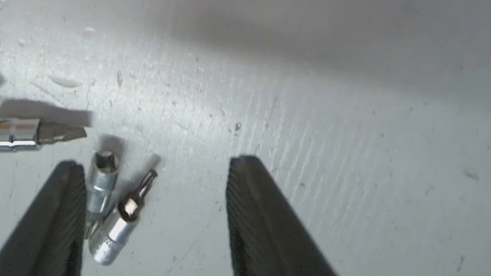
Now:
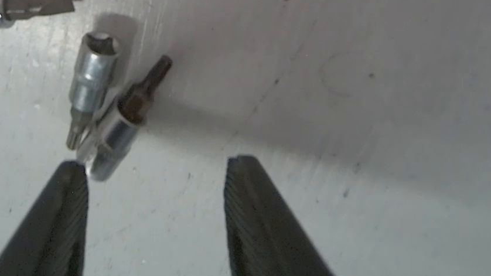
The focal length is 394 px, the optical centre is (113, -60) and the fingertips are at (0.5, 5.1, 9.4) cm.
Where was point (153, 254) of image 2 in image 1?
out of view
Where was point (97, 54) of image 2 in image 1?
[103, 171]
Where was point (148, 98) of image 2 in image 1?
[140, 201]
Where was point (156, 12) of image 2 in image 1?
[145, 136]
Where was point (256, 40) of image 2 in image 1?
[218, 158]
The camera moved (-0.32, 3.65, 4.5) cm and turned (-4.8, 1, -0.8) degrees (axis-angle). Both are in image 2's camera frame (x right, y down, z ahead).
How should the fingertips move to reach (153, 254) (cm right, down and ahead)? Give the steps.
Same point in image 1: out of view, so can't triangulate
Depth by eye ~ 11.7 cm
Right of the camera ~ 1.1 cm
Down from the camera ~ 8.7 cm
Offset = (right, down, depth) - fingertips = (1.1, 8.7, 11.7) - (0.5, 5.1, 9.4) = (0.6, 3.6, 2.3) cm
Between the fingers? no
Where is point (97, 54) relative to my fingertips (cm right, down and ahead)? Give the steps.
Same point in image 1: (103, 171)
Lens distortion: small, but non-square pixels can throw off triangulation
Depth by eye ~ 9.8 cm
Right of the camera ~ -0.4 cm
Down from the camera ~ 2.6 cm
Offset = (right, down, depth) - fingertips = (-0.4, 2.6, 9.8) - (0.5, 5.1, 9.4) = (-0.9, -2.5, 0.4) cm
Between the fingers? no
